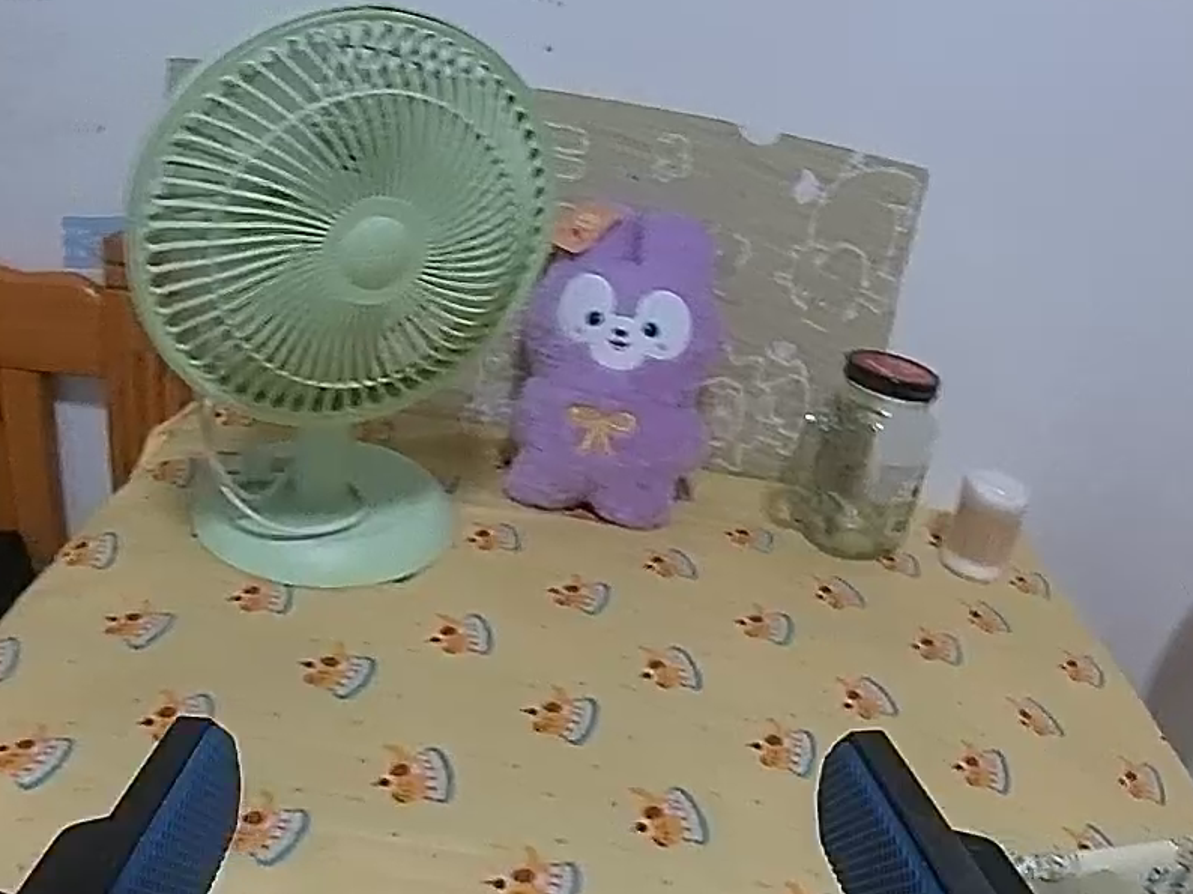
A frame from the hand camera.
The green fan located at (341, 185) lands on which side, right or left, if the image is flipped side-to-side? Right
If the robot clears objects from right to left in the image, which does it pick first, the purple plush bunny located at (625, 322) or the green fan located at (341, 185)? The purple plush bunny
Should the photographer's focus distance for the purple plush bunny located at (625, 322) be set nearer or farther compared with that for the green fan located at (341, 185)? Farther
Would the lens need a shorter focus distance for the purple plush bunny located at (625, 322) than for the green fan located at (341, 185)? No
